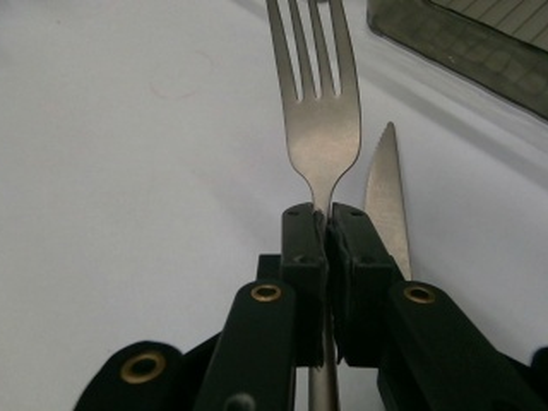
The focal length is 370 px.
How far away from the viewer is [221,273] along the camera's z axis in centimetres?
16.1

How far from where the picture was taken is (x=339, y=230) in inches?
3.61

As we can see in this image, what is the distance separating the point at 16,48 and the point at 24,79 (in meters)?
0.036

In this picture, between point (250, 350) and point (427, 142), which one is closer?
point (250, 350)

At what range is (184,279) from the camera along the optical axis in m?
0.163

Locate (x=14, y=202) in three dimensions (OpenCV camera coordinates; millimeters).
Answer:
(-138, -1, 200)

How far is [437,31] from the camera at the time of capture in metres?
0.179

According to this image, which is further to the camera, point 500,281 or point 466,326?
point 500,281

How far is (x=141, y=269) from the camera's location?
0.554 ft

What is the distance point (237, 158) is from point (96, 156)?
3.15 inches

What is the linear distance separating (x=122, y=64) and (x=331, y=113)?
17.4 cm

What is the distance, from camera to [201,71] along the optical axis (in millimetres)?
219

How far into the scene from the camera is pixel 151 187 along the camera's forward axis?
18.8 cm

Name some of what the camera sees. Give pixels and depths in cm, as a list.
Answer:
- fork (315,110): 11.9 cm
- knife (387,201): 16.1 cm

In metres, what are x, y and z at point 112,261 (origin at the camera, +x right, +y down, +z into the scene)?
(-0.075, 0.026, 0.174)

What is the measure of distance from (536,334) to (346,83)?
4.37 inches

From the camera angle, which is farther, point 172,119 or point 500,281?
point 172,119

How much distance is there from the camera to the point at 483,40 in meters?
0.163
